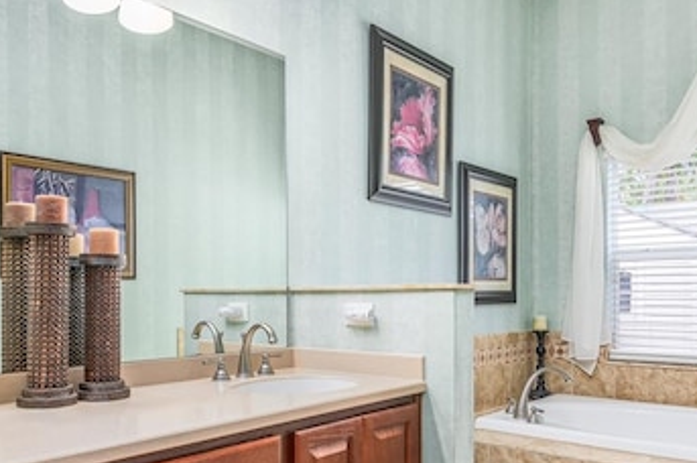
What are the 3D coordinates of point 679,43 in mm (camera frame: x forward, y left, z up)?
(3587, -1724, 967)

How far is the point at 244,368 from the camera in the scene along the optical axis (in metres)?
2.04

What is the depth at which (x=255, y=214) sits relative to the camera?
7.34 feet

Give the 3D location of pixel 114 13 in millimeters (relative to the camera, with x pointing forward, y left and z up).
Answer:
(1839, 668, 615)

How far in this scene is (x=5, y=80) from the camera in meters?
1.55

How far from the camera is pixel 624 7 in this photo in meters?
3.78

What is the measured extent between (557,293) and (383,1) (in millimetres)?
2008

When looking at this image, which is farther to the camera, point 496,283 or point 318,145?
point 496,283

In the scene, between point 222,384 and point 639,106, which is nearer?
point 222,384

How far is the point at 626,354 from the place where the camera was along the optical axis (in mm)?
3604

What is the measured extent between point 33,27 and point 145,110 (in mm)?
376

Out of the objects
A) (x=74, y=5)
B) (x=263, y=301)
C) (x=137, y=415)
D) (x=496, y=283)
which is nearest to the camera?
(x=137, y=415)

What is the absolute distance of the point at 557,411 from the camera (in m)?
3.39

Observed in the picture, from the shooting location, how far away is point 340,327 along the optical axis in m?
2.16

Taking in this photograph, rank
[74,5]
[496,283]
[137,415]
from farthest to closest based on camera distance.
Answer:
[496,283] > [74,5] > [137,415]

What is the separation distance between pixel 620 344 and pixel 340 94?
221 centimetres

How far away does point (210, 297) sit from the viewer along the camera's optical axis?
203cm

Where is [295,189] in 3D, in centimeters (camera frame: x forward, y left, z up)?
(241, 20, 15)

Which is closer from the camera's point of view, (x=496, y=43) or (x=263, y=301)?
(x=263, y=301)

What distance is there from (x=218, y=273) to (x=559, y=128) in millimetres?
2607

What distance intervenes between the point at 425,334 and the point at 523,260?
210cm

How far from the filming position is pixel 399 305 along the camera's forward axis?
1.99 metres

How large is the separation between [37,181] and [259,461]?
0.89 m
